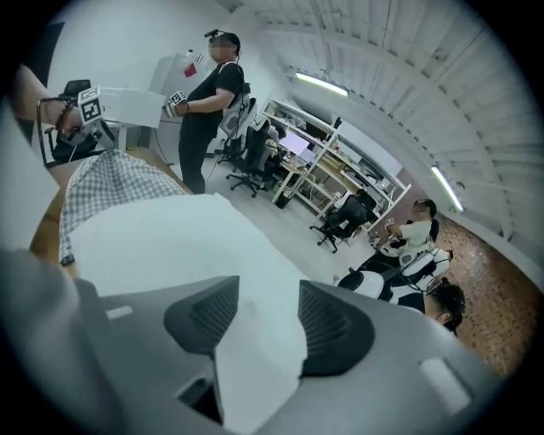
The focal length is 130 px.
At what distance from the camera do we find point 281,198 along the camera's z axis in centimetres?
214.9

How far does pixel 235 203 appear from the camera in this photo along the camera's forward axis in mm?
1731
